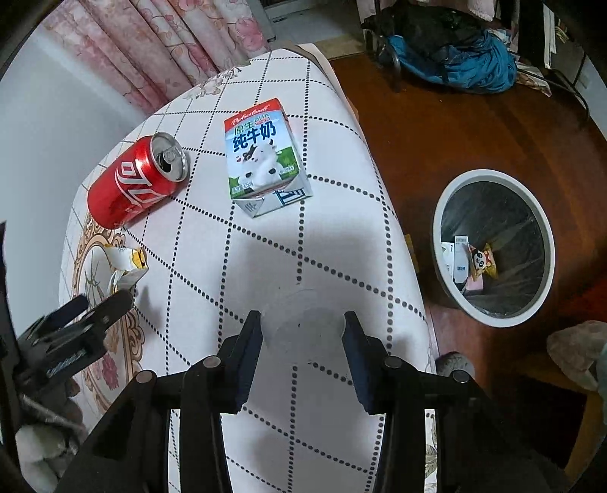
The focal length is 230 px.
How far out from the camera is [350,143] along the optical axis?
0.533 feet

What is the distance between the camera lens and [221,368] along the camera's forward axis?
0.240 ft

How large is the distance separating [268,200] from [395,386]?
129 millimetres

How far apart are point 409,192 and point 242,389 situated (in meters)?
0.634

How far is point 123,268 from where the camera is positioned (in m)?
0.188

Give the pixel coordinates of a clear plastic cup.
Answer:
[304, 322]

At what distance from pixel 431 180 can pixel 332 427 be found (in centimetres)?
65.2

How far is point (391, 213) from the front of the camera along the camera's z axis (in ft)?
0.485

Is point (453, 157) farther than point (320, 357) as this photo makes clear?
Yes

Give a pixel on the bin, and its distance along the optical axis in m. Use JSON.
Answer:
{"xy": [493, 322], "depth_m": 0.231}

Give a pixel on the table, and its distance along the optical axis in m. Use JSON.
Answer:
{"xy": [342, 228], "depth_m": 0.148}

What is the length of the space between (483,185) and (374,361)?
38.7cm

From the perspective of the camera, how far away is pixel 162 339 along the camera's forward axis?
0.548ft

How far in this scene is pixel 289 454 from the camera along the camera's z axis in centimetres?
12.0

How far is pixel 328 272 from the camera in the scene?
14.4 centimetres

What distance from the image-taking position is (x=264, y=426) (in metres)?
0.129

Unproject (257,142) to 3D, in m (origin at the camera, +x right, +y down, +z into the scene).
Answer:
(-0.029, -0.078, 0.143)

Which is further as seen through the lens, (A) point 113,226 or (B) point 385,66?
(B) point 385,66

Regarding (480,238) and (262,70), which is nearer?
(262,70)

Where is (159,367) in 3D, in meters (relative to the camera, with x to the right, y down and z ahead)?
(-0.125, 0.096, 0.162)

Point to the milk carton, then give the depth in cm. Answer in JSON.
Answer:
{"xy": [262, 159], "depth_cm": 13.7}
